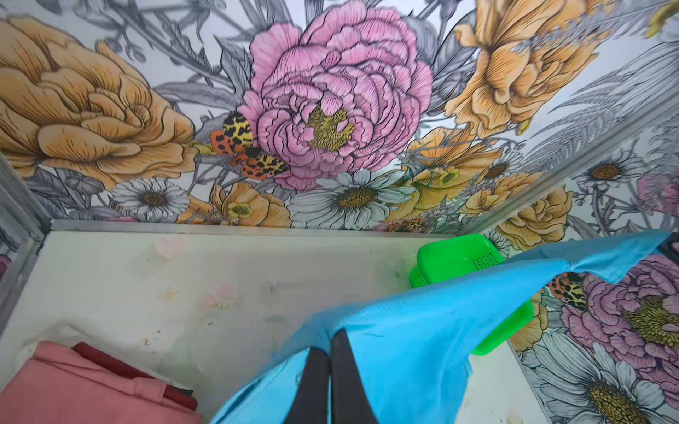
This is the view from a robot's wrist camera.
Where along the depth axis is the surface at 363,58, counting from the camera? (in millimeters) 355 mm or so.
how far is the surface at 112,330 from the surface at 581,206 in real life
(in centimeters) Roughly 111.4 cm.
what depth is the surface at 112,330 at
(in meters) 0.397 m.
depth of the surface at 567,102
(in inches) Its depth is about 20.0 in.
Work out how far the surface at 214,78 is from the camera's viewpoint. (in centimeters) The camera is 33.4 cm from the surface at 214,78.
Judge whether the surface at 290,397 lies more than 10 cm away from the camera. yes
